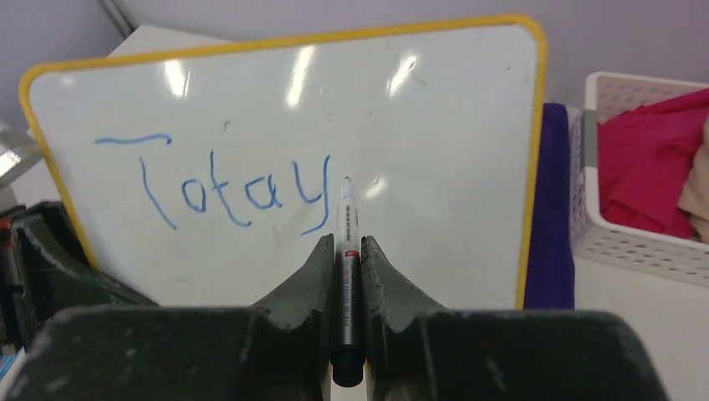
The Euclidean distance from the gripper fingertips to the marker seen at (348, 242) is 9 millimeters.
